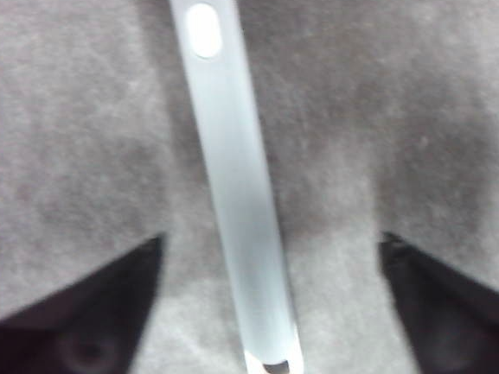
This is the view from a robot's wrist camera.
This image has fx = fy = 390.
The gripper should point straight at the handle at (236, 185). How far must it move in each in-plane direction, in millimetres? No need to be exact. Go 12 mm to the left and 22 mm up.
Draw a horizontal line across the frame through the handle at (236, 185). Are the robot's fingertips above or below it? In the frame, the robot's fingertips are below the handle at (236, 185).
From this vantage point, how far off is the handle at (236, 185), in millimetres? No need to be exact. About 127 mm.
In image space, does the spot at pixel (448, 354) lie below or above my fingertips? In the camera image, the spot at pixel (448, 354) is below the fingertips.
